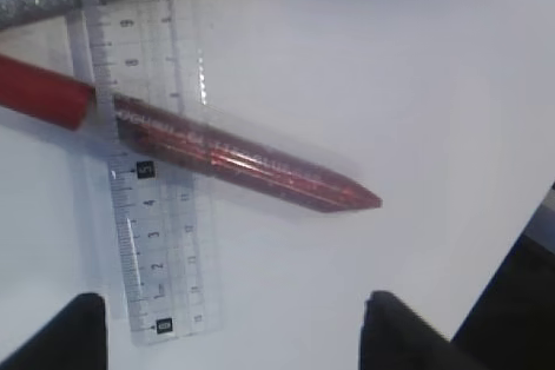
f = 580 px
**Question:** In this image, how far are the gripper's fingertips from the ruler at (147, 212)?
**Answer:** 2.6 inches

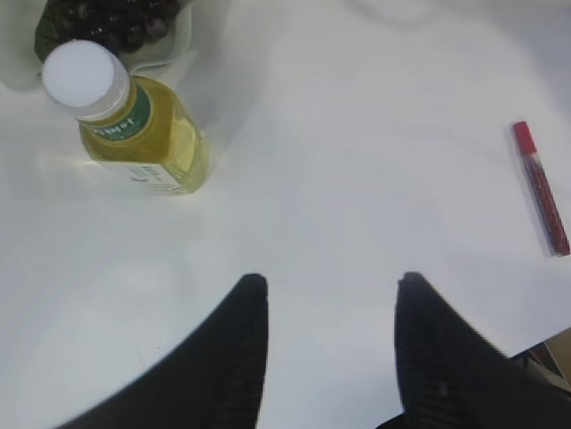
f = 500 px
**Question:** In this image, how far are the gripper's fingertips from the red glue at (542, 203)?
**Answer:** 15.8 inches

